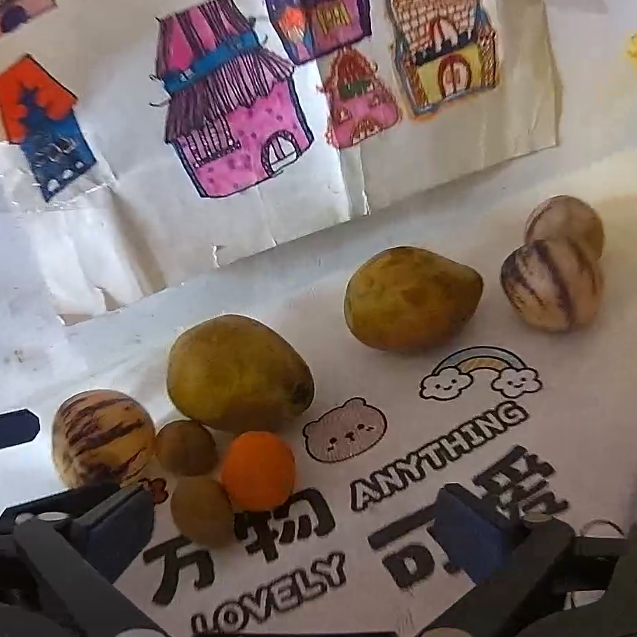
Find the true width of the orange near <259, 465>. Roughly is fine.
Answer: 3cm
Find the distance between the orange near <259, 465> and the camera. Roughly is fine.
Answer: 20cm
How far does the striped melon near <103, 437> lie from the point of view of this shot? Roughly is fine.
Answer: 22cm
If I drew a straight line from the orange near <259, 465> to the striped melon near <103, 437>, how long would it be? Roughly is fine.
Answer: 7cm
